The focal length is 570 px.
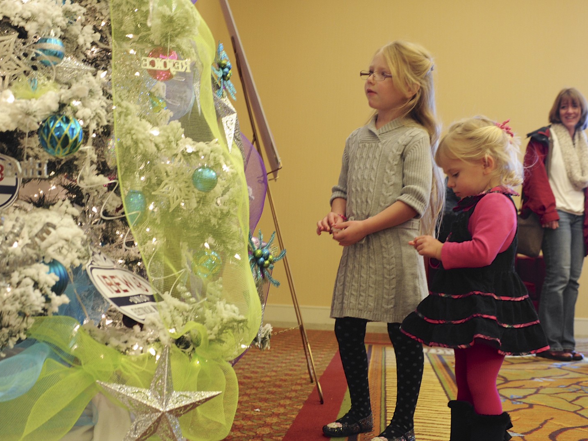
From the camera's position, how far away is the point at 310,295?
15.7 feet

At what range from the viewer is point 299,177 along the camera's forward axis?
4860 mm

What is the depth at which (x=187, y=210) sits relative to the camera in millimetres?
1178

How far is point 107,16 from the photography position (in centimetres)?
132

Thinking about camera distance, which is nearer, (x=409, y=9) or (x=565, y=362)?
(x=565, y=362)

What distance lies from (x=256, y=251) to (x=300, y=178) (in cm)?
329

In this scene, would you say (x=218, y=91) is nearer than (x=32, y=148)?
No

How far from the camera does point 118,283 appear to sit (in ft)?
3.74

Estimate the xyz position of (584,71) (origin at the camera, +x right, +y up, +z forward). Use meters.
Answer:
(2.36, 1.22, 4.75)

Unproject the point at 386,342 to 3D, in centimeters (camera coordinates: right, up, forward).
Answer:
(63, -83, 389)

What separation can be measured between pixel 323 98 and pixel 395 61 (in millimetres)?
3312

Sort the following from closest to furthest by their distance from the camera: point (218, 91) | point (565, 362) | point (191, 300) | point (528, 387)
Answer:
1. point (191, 300)
2. point (218, 91)
3. point (528, 387)
4. point (565, 362)

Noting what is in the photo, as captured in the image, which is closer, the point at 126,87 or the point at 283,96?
the point at 126,87

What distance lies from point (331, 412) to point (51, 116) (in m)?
1.27

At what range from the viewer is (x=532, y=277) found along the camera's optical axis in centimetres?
400

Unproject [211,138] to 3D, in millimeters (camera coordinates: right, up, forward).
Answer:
(-179, 178, 1230)

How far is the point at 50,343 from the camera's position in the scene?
1.08 m

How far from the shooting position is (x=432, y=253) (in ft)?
4.40

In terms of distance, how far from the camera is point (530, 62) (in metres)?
4.78

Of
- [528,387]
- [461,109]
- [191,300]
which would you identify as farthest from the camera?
[461,109]

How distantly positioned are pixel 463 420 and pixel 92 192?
0.99m

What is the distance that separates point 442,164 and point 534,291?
2830 mm

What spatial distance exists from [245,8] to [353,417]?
416 cm
